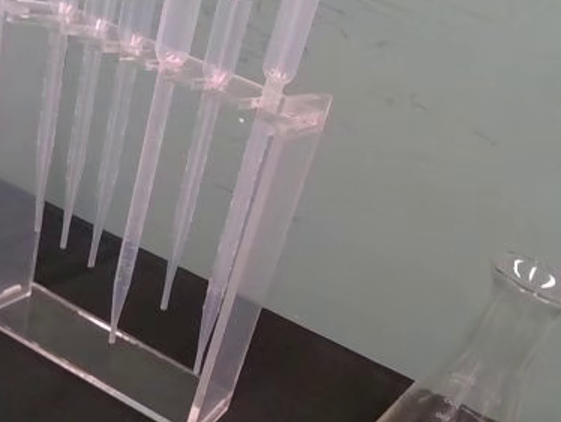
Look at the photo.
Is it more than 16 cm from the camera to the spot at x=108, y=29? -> yes
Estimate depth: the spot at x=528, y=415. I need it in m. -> 0.647 m
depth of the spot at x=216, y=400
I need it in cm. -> 31.3 cm
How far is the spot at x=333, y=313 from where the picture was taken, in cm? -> 72.0 cm
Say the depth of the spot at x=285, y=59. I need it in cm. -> 25.3 cm
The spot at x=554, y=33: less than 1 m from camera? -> yes
